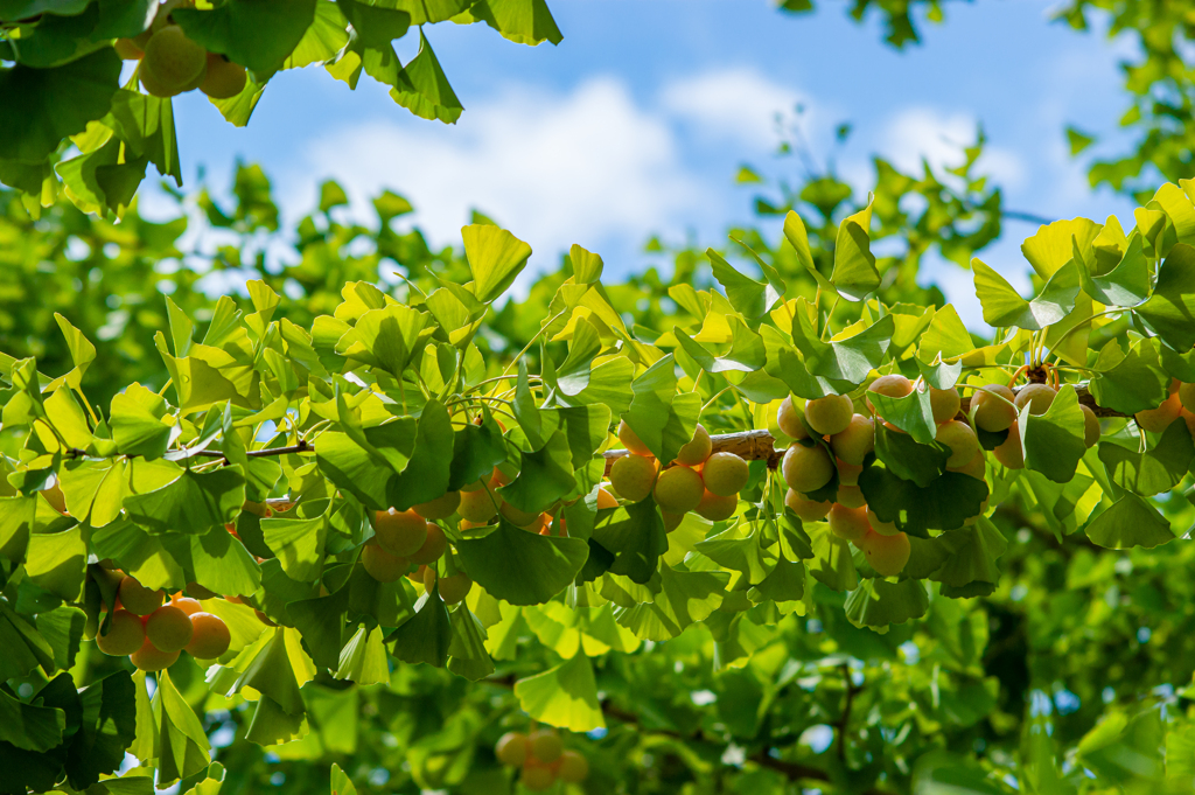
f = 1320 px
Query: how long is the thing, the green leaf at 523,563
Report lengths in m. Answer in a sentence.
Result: End to end, the green leaf at 523,563 spans about 0.067 m.
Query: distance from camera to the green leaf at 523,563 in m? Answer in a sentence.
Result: In this image, the depth of the green leaf at 523,563 is roughly 0.743 m.
